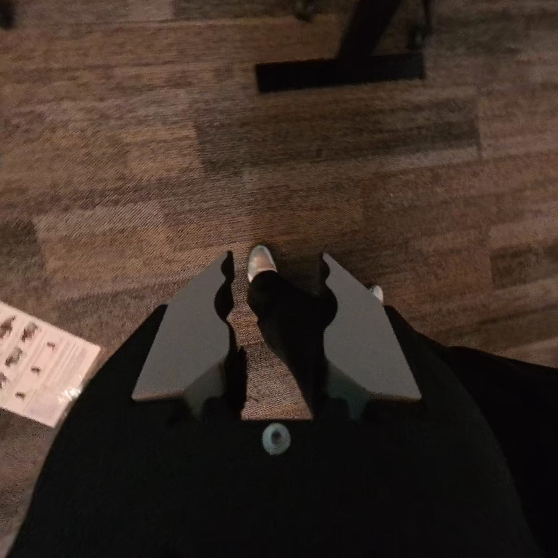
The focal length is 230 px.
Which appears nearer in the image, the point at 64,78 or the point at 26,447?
the point at 64,78

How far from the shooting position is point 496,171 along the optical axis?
0.882m

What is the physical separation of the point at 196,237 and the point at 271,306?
36.7 cm

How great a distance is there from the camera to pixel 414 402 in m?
0.061

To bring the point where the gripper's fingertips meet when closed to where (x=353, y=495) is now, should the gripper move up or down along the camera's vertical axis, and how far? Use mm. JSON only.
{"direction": "down", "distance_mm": 54}

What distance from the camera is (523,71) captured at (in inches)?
34.03

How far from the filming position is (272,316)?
529 millimetres

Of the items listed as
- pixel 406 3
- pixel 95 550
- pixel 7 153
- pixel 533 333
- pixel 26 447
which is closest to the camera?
pixel 95 550

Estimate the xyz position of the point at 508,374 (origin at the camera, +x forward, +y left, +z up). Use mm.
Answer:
(290, -284, -119)

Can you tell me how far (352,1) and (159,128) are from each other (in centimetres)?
74.4

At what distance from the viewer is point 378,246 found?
2.748 ft

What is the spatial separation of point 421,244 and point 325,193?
0.409 m

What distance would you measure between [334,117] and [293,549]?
37.70 inches

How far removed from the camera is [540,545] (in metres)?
0.136

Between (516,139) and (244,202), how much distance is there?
105.2cm

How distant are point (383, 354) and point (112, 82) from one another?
38.82 inches

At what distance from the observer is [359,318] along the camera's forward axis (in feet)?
0.285

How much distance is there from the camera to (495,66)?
0.847m

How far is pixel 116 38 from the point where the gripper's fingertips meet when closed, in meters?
0.966

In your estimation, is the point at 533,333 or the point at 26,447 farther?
the point at 533,333

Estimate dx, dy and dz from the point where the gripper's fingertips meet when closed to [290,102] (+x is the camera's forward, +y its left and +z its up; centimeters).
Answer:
(60.1, -3.6, 55.4)

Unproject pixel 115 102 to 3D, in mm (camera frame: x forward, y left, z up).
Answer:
(680, 474, 513)

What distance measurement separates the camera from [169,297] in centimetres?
74.4

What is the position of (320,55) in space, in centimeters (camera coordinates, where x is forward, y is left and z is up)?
(75.6, -13.6, 72.0)

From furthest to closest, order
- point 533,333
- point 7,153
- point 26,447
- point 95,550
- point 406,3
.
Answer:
point 533,333, point 406,3, point 26,447, point 7,153, point 95,550

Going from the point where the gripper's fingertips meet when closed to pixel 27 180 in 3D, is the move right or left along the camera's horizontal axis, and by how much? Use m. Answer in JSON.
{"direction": "left", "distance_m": 0.711}
